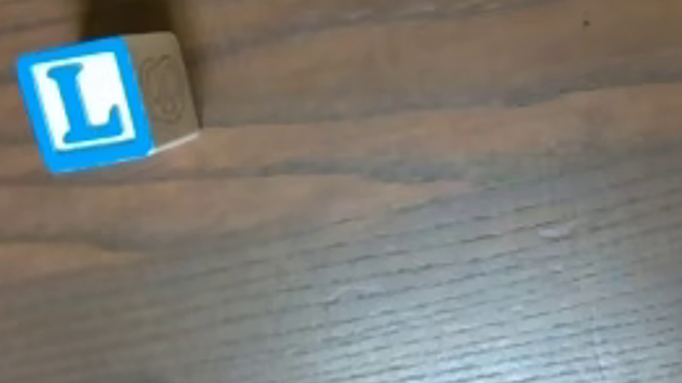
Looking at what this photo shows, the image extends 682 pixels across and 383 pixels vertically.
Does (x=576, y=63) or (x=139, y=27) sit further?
(x=139, y=27)

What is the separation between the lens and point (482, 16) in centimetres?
23.0

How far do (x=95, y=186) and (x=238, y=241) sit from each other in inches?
1.77

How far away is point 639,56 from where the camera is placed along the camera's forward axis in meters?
0.221

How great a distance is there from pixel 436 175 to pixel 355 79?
0.035m

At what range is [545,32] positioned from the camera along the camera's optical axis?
227 mm

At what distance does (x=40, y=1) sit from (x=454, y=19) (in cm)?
11.7

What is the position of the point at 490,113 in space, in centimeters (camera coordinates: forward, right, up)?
(23.5, 4.2, 2.2)

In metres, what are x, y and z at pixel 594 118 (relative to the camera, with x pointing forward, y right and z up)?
(0.228, 0.071, 0.021)

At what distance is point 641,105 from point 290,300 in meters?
0.119

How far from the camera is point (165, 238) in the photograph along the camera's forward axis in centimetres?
26.7

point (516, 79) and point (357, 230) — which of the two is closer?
point (516, 79)

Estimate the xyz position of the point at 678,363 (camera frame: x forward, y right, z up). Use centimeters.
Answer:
(23.6, 10.0, -5.1)

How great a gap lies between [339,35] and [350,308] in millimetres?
80

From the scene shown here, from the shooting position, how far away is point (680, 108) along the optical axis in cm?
22.2

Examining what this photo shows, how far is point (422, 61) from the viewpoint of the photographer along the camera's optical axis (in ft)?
0.776

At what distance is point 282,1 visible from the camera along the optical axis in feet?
0.797

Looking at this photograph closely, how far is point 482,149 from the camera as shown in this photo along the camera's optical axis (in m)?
0.238

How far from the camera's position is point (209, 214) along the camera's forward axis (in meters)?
0.262

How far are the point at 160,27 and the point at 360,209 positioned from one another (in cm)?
7.5
